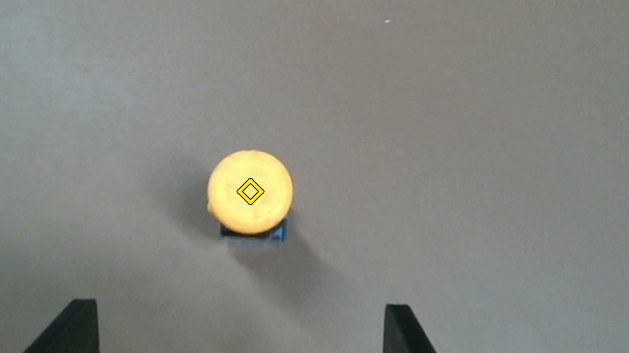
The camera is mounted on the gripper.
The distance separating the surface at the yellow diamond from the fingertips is 0.066 m.
